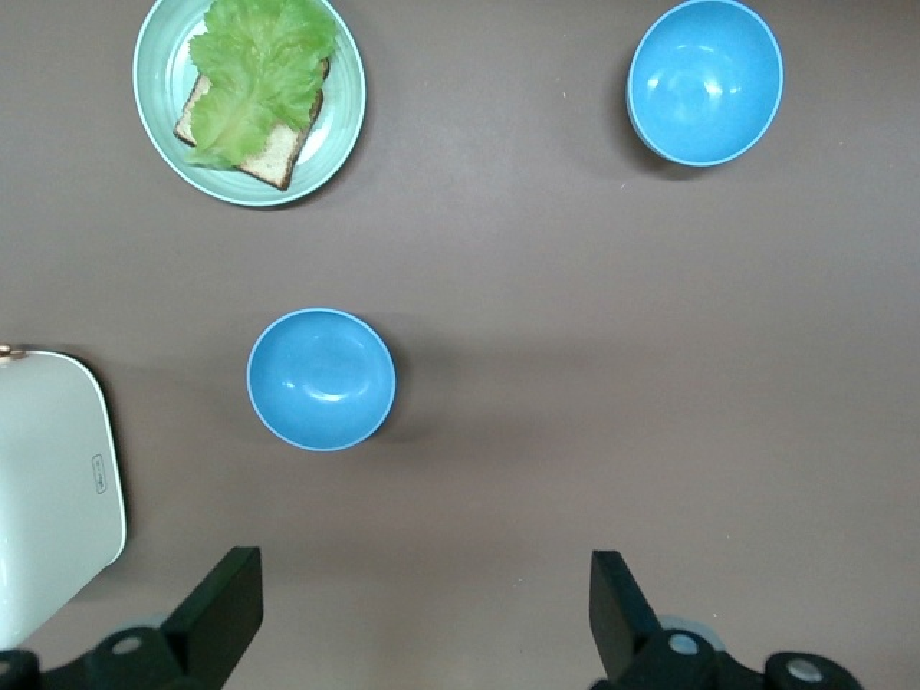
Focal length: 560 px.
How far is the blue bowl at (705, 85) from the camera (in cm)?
47.0
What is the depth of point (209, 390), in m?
0.557
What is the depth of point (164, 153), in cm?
48.6
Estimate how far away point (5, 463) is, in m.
0.413
